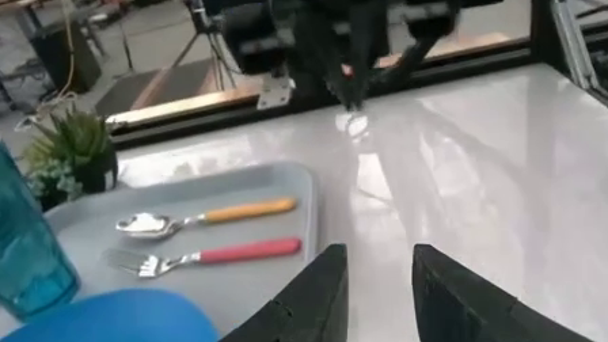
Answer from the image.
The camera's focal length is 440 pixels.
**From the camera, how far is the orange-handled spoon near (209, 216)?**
482 mm

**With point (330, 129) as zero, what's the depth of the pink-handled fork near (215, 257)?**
-187 mm

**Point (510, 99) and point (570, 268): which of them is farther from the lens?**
point (510, 99)

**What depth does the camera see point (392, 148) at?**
539 mm

